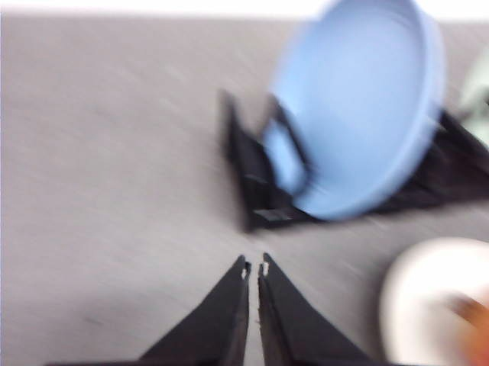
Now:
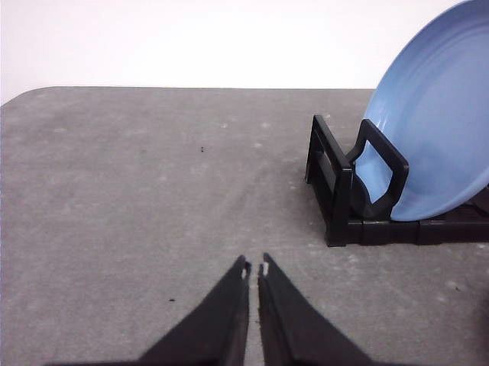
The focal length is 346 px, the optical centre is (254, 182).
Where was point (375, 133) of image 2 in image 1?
[281, 114]
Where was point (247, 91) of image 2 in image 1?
[150, 14]
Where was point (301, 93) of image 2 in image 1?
[213, 19]
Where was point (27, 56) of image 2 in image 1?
out of view
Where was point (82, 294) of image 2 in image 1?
out of view
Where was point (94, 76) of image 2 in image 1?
out of view
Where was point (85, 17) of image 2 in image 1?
out of view
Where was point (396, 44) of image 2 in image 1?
out of view
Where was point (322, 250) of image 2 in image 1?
[233, 240]
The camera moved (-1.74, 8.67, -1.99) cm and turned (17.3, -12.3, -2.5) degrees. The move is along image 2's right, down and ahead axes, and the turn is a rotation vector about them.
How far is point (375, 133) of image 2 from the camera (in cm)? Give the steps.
In image 1: (281, 114)
Lens distortion: small
Without the rotation = (281, 114) rotated by (-17.3, 12.3, 2.5) degrees = (359, 222)
Disparity in y = 222 - 133 = 89 px
Pixels from centre = 222 - 182 = 40 px
Depth = (focal length * move down - pixels from centre * move ahead) / disparity = (346 * 8.67 - 40 * (-1.99)) / 89 = (2999.82 - (-79.6)) / 89 = 3079.42 / 89 = 34.6 cm
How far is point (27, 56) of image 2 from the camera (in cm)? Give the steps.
In image 1: out of view, so can't triangulate
Estimated depth ≈ 66.3 cm
